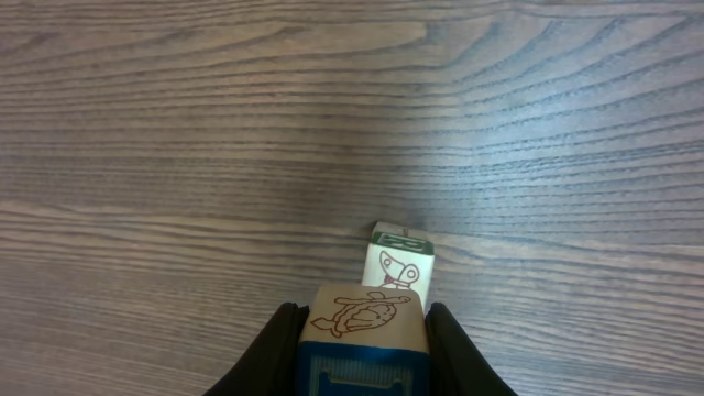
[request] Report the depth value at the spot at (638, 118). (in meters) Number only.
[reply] 0.189
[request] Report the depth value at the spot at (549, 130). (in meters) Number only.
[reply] 0.197
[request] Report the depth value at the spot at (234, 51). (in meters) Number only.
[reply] 0.224
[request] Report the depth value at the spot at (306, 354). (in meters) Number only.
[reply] 0.078
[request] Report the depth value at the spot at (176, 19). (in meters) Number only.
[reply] 0.228
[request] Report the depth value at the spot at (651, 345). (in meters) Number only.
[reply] 0.200
